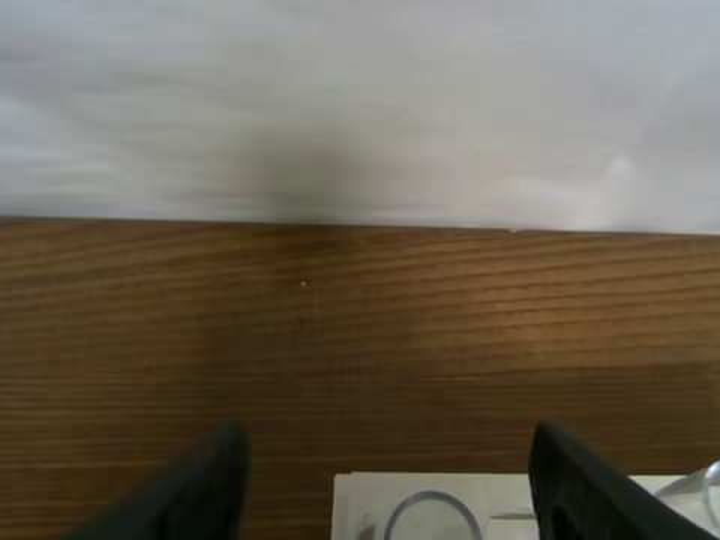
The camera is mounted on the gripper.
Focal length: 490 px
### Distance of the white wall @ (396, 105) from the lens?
20.2 centimetres.

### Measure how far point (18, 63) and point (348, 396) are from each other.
18.7 centimetres.

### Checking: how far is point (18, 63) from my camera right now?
19.1 centimetres.

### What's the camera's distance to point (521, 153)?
22.2 centimetres.

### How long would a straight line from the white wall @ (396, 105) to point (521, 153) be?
6.5 centimetres.

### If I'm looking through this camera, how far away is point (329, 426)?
21.3 centimetres.

